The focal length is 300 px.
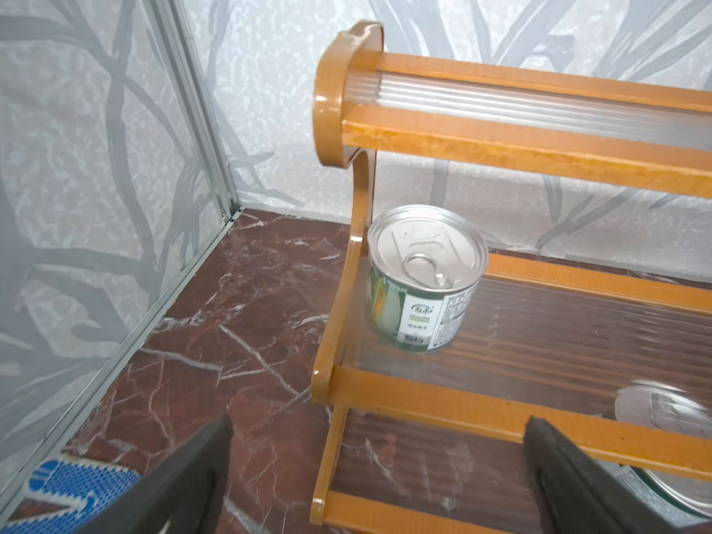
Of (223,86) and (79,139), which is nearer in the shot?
(79,139)

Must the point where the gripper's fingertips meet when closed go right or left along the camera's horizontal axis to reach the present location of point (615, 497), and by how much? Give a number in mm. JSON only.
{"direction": "right", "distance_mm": 48}

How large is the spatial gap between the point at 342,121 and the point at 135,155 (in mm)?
422

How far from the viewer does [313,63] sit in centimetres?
42.0

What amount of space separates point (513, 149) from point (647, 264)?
2.033 feet

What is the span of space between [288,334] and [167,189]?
0.937 ft

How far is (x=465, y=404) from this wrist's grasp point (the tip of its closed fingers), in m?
0.102

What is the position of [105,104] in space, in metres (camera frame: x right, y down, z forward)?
(-0.290, -0.177, 0.367)

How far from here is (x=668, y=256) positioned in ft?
1.609

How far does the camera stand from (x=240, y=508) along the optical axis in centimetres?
27.1

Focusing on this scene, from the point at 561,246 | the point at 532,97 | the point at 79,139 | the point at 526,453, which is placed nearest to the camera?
the point at 526,453

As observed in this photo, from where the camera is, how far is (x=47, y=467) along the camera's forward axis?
29.0 centimetres

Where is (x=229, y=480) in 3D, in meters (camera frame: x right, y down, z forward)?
(-0.115, 0.185, 0.285)

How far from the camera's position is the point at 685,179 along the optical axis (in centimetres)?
9.7

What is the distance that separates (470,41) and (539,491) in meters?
0.444

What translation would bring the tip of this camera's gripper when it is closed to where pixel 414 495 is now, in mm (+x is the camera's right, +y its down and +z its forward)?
(49, 149, 180)

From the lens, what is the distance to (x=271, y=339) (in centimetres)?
38.4

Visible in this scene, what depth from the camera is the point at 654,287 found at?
23.8 centimetres

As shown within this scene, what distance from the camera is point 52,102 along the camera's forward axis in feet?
1.048

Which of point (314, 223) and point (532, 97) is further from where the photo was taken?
point (314, 223)

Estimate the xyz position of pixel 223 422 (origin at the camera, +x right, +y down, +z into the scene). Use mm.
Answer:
(-41, 46, 97)

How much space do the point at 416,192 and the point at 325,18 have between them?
264mm

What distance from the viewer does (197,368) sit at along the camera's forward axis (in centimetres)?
35.9

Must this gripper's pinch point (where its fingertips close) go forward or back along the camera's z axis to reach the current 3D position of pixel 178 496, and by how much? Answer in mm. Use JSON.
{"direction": "back", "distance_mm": 18}

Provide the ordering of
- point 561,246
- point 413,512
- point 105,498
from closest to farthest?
point 413,512
point 105,498
point 561,246

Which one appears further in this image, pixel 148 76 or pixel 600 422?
pixel 148 76

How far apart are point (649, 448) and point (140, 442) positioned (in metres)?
0.410
